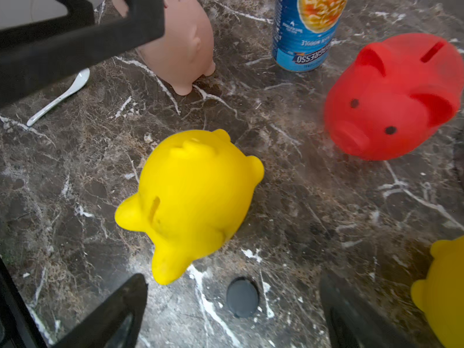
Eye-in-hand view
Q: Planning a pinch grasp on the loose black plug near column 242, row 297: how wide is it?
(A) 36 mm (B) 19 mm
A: (A)
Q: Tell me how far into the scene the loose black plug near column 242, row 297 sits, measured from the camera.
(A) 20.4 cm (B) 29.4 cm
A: (A)
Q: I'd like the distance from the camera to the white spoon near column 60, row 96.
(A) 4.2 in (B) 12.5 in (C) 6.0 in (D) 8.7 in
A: (B)
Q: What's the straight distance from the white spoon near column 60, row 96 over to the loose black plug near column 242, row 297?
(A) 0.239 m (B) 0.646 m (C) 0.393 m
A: (C)
